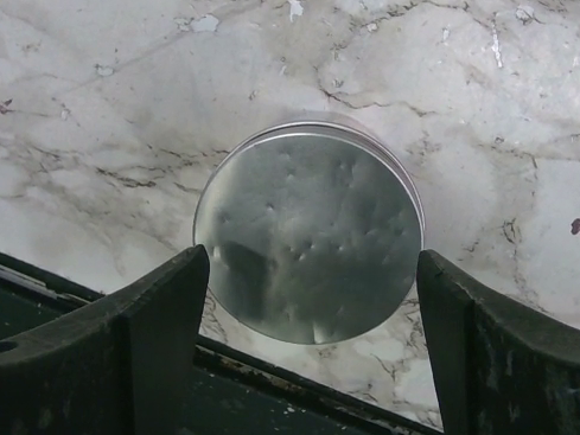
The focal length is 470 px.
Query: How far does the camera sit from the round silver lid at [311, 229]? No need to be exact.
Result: Approx. 165 millimetres.
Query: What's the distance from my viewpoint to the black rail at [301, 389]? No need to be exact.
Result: Approx. 269 millimetres.
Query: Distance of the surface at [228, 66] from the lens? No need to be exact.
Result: Approx. 217 millimetres.
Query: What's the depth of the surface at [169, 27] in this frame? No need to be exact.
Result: Approx. 215 millimetres.
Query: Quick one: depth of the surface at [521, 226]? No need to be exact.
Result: Approx. 222 millimetres.
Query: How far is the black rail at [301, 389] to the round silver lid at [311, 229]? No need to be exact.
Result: Approx. 140 millimetres.
